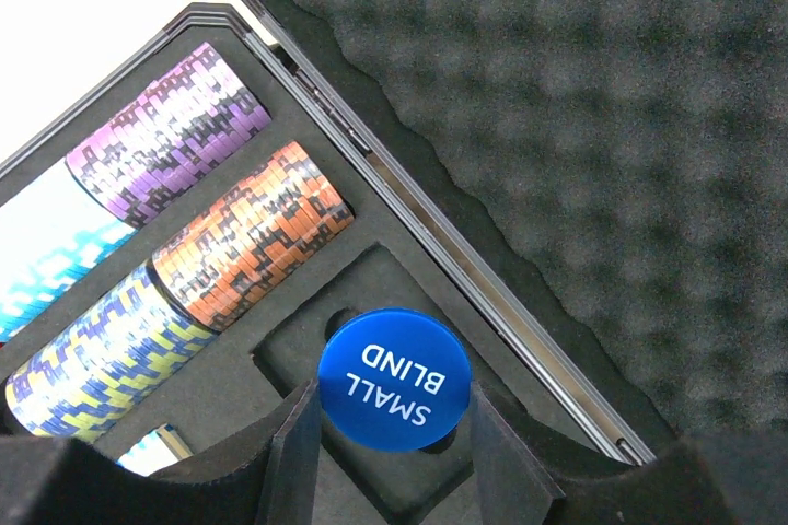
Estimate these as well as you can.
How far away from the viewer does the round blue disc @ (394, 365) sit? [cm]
14.2

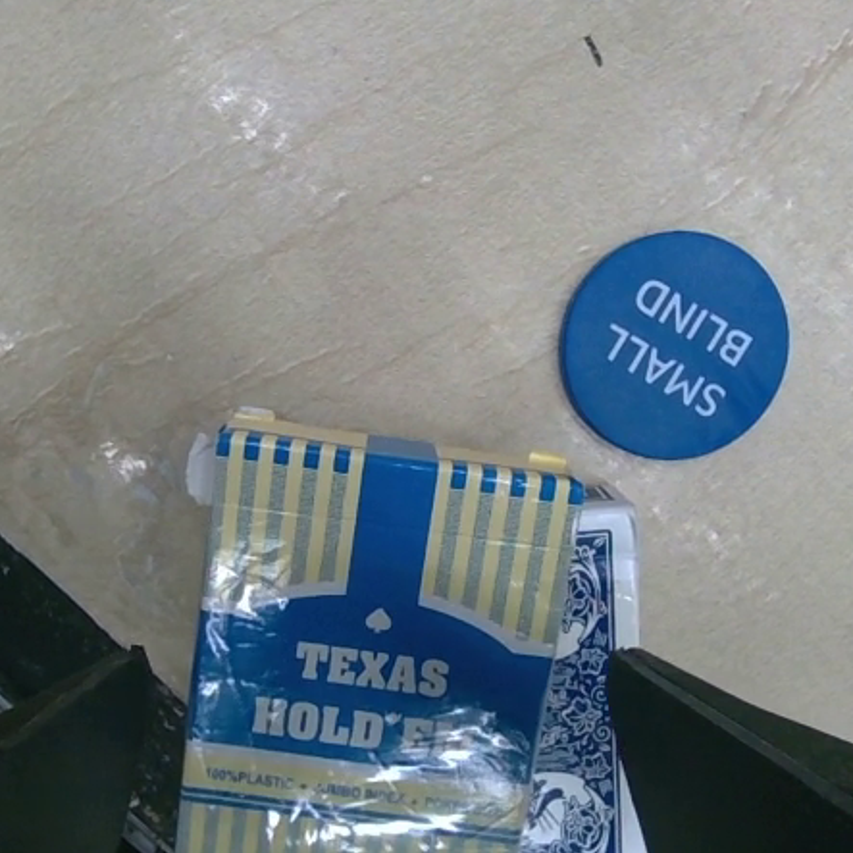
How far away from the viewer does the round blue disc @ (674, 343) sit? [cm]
17.8

